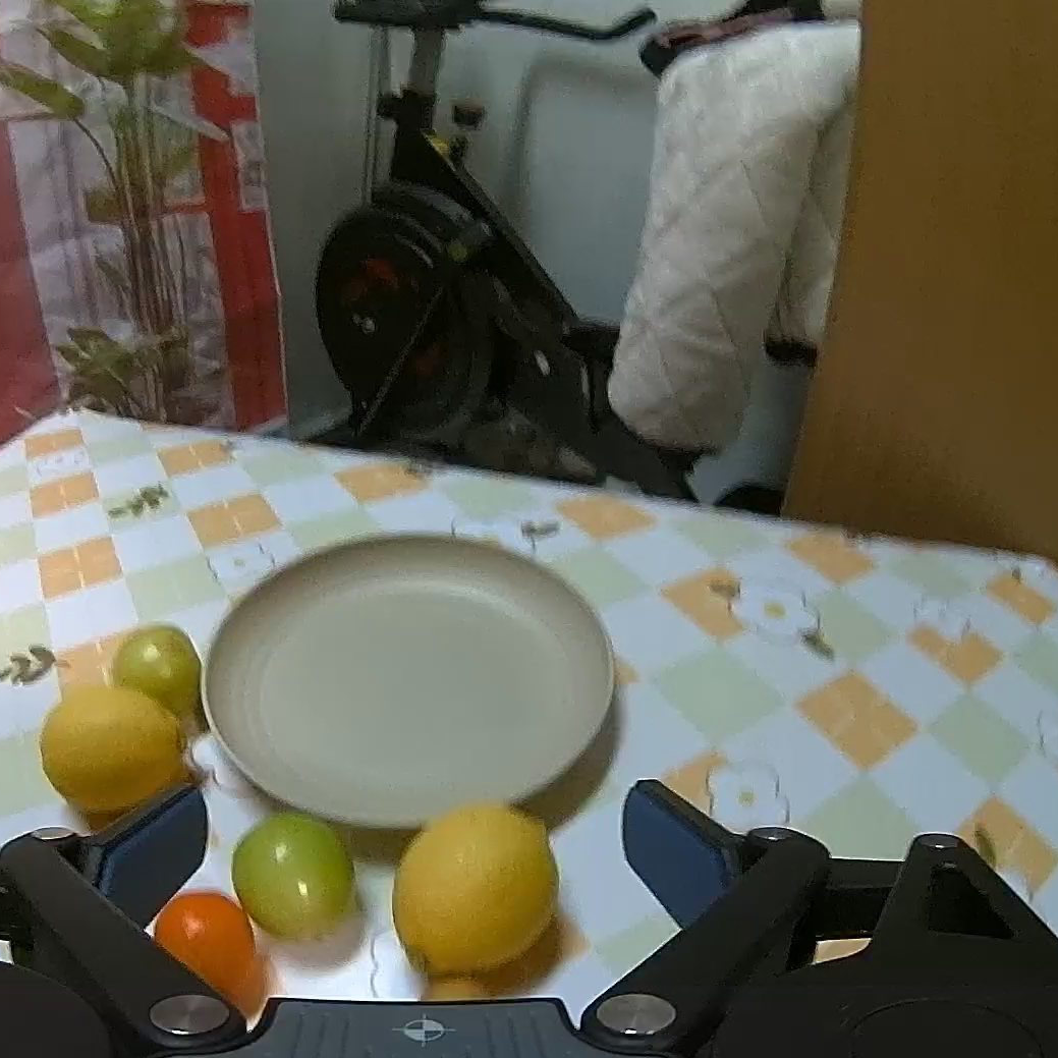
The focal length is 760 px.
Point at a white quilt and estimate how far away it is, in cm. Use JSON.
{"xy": [752, 153], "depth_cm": 59.2}
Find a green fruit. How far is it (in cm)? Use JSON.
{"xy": [293, 865], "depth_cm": 26.4}
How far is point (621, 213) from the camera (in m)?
1.211
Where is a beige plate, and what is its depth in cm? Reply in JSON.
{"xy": [389, 681], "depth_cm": 38.3}
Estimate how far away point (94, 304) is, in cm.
96.4
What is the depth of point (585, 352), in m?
0.954
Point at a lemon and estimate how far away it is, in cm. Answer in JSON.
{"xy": [475, 892], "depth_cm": 24.1}
